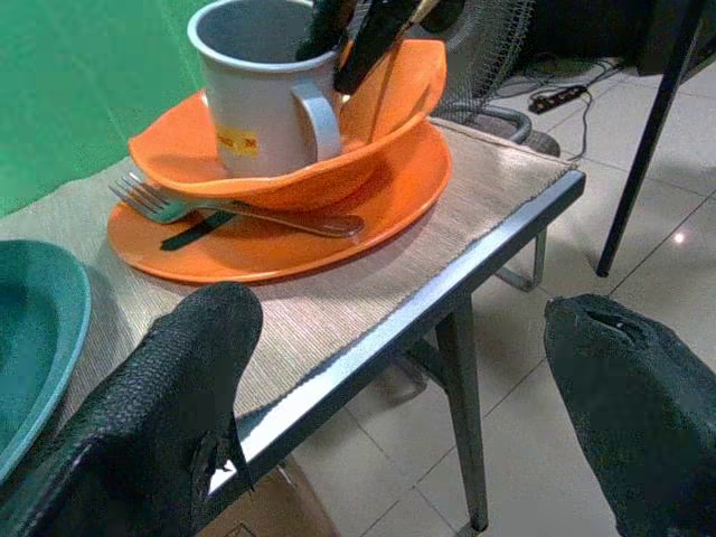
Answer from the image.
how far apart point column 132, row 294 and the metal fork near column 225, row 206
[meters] 0.073 m
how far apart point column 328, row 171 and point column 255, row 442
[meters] 0.121 m
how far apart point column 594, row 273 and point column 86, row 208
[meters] 0.907 m
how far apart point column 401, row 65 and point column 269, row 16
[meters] 0.082 m
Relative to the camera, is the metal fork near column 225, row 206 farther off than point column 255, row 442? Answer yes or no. yes
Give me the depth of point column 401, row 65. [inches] 10.9 in
